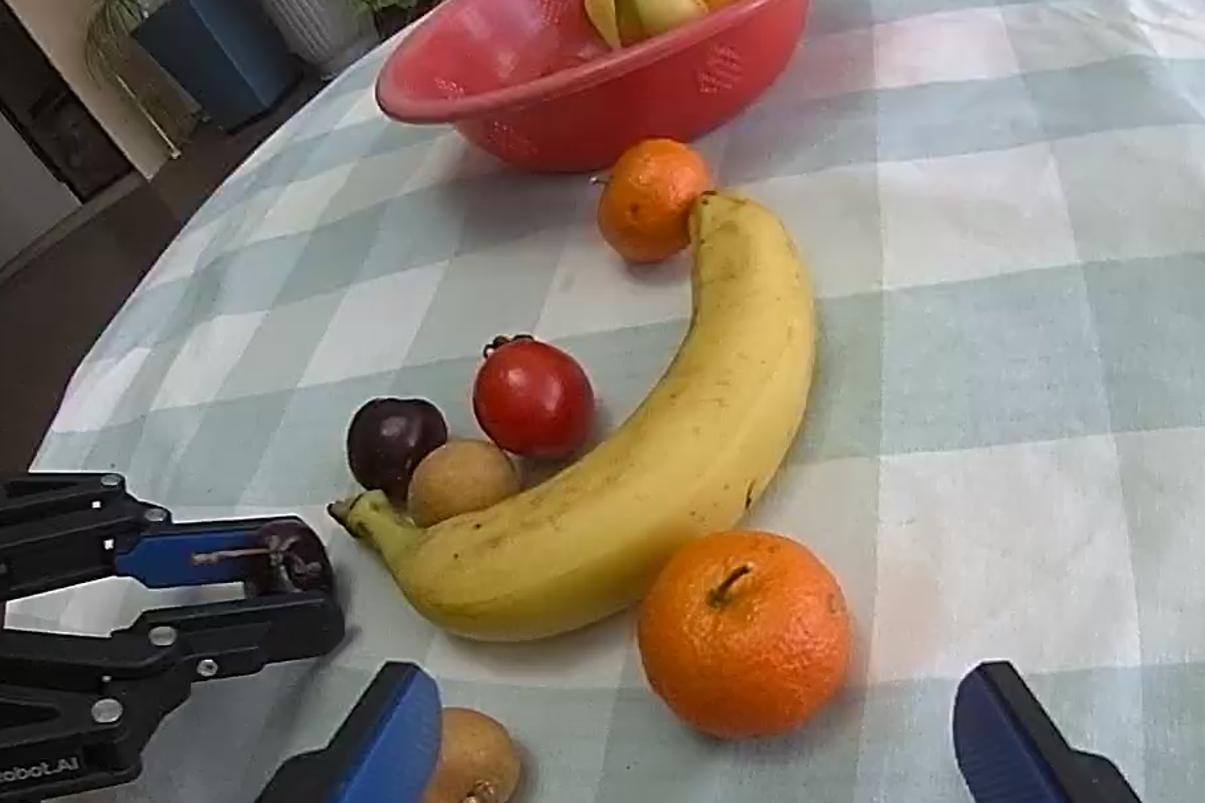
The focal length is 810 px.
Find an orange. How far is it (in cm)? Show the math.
Location: (744, 624)
Edges: (638, 634), (849, 634)
Apparent span = 849 - 638 = 211 px
Real span ≈ 3.7 cm
Distance = focal length * real span / apparent span = 810 * 3.7 / 211 = 14.2 cm
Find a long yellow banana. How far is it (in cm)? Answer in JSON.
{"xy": [574, 546], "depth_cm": 16.0}
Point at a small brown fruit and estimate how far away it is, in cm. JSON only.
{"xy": [479, 762], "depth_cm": 14.7}
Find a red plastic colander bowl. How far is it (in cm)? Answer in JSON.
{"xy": [508, 61], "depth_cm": 34.1}
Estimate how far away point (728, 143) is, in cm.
27.0
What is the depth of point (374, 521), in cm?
19.6
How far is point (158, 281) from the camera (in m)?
0.413
